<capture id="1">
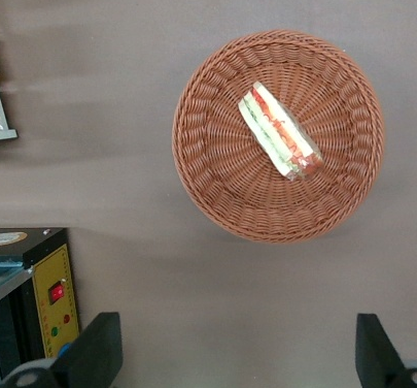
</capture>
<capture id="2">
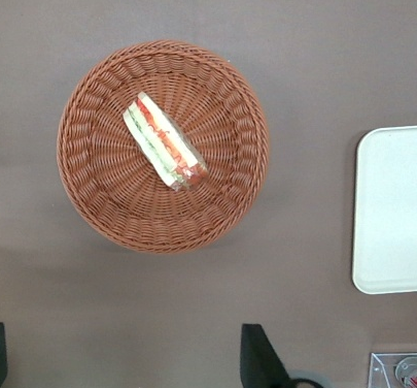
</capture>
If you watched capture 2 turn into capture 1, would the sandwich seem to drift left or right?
right
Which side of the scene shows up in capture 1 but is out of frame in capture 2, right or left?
left
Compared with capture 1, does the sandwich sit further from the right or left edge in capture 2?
right
